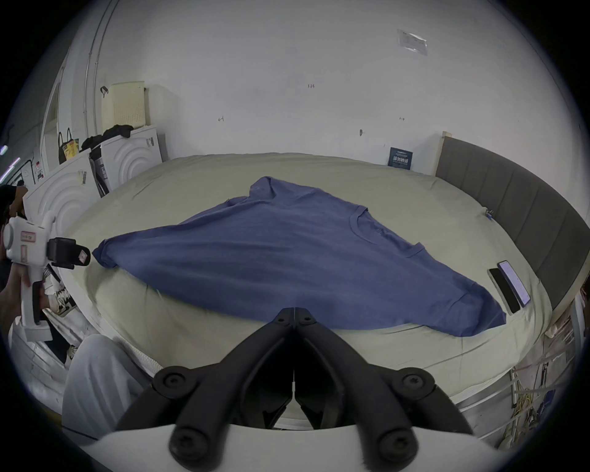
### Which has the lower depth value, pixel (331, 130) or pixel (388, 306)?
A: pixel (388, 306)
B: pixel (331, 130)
A

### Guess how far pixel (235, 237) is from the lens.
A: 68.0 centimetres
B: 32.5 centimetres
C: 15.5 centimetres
B

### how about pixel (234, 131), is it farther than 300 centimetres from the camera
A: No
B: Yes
A

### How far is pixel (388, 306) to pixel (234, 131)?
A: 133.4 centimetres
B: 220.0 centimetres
A

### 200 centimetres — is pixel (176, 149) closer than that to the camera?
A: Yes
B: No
A

